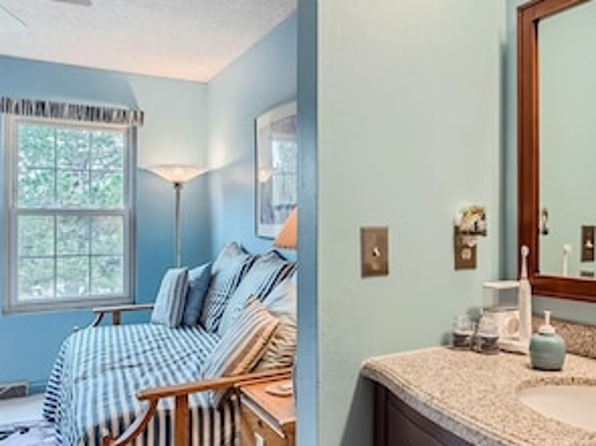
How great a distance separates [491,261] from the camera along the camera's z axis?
4.87 ft

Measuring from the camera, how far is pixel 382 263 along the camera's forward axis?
4.32ft

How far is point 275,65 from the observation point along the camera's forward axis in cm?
359

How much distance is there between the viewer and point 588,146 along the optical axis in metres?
1.30

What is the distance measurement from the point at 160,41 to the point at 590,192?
3.35 meters

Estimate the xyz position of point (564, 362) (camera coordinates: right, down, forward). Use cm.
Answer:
(67, 35, 119)

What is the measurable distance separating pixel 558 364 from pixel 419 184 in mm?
576

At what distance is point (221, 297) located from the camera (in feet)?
11.8

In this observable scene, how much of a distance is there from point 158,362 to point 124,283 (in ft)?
6.49

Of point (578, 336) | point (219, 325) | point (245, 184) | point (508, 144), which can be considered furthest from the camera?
point (245, 184)

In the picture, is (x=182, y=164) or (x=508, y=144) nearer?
(x=508, y=144)

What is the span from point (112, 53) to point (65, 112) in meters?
0.63

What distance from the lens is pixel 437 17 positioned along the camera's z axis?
1413 mm

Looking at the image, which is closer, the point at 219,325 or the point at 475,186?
the point at 475,186

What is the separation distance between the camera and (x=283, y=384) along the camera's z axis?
6.14 feet

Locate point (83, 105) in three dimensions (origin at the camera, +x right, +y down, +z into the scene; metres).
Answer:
(-1.65, -0.93, 4.54)

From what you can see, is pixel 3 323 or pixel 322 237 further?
pixel 3 323

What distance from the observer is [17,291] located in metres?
4.43

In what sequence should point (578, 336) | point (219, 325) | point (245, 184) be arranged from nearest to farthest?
point (578, 336)
point (219, 325)
point (245, 184)

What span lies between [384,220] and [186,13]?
102 inches

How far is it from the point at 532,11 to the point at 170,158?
3872 millimetres

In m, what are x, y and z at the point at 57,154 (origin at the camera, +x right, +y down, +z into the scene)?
(-1.87, -0.54, 4.60)

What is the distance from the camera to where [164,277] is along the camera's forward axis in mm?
4587
